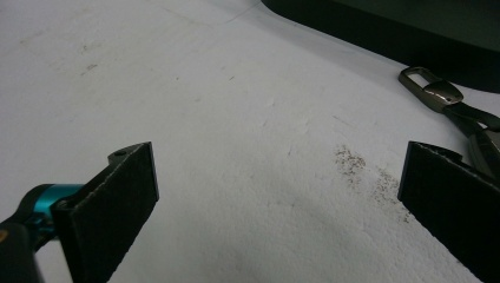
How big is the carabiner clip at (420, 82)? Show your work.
Physical span: about 4.0 cm
Edge pixels: (403, 71), (453, 104)
Apparent span = sqrt((453 - 403)^2 + (104 - 71)^2) = 60 px
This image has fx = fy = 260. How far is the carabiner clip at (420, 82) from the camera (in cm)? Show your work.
Depth = focal length * physical span / apparent span = 260 * 4.0 / 60 = 17.3 cm
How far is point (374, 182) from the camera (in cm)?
14.4
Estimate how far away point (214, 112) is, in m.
0.181
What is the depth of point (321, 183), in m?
0.145
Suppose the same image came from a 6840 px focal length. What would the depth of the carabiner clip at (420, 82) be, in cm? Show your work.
Depth = focal length * physical span / apparent span = 6840 * 4.0 / 60 = 456.0 cm
